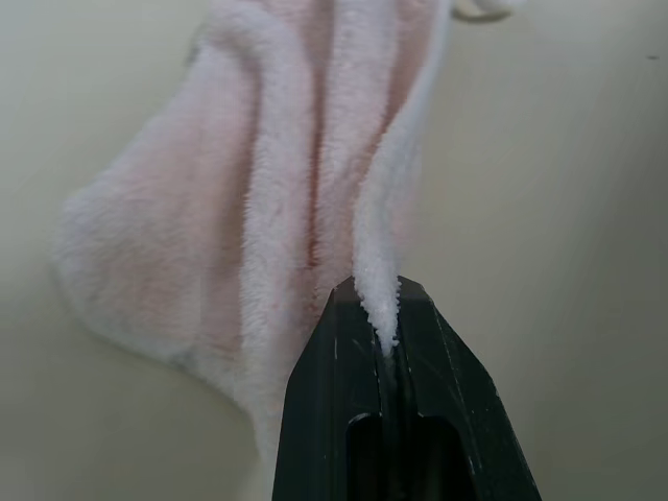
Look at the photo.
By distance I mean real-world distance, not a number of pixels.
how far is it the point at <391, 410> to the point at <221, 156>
4 inches
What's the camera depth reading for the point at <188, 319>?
4 inches
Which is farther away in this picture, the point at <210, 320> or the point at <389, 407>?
the point at <210, 320>
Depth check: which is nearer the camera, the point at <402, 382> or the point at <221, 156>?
the point at <402, 382>
